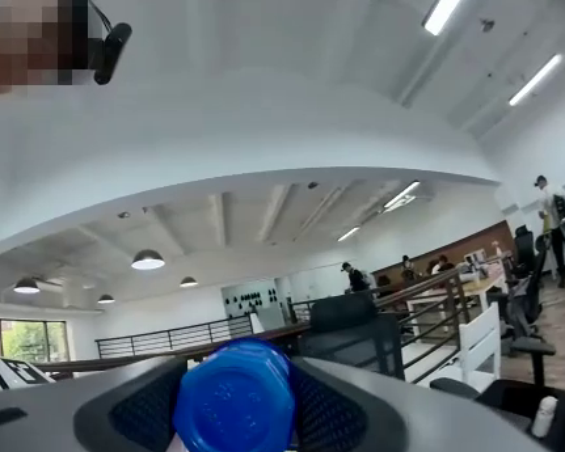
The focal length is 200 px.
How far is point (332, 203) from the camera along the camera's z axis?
5.25 meters

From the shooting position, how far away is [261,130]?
5.756 feet

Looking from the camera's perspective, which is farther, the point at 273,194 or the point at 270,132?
the point at 273,194

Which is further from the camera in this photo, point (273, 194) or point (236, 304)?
point (236, 304)

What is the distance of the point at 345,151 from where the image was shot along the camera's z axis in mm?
1889

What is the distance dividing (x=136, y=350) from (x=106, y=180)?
6697mm

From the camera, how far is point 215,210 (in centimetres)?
461.4

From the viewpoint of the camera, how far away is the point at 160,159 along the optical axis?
1.41 meters

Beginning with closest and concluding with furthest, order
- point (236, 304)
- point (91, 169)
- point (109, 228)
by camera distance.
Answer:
point (91, 169) < point (109, 228) < point (236, 304)

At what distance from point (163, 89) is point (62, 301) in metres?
6.34

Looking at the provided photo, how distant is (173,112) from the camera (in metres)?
1.65

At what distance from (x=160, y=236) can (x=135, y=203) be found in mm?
3825

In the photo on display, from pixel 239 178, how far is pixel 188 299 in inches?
230.36

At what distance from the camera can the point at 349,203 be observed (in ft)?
18.43

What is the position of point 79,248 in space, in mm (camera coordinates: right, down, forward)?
(-5062, 339, 3387)

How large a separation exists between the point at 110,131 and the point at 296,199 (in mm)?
4141

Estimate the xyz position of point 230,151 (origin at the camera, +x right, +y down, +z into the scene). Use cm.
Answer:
(-41.0, -62.4, 157.5)

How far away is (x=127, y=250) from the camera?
453.1cm

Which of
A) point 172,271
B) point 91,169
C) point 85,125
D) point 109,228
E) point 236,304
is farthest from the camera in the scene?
point 236,304

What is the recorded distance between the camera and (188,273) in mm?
5965

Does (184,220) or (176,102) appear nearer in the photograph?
(176,102)

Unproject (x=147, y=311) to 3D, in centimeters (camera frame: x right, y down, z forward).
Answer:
(-449.4, 278.0, 522.2)

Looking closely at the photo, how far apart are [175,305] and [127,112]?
5979 mm
